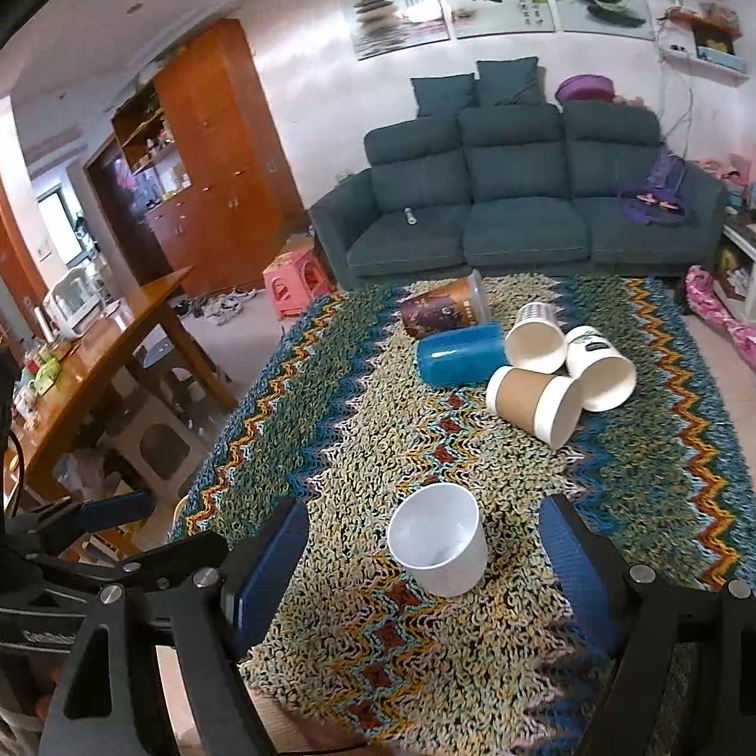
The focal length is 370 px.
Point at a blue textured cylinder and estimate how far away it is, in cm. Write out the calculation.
Location: (467, 356)
Endpoints: (418, 366), (503, 349)
Span in the image = √((503 - 418)² + (366 - 349)²) = 87 px
Physical span ≈ 9.9 cm
Depth = focal length · physical span / span in the image = 370 · 9.9 / 87 = 42.1 cm
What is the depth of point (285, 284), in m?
1.919
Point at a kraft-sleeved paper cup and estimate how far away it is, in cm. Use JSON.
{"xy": [544, 404], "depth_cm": 31.7}
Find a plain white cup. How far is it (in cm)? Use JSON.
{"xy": [434, 533], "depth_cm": 25.0}
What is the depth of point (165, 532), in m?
1.113
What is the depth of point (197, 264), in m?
2.487
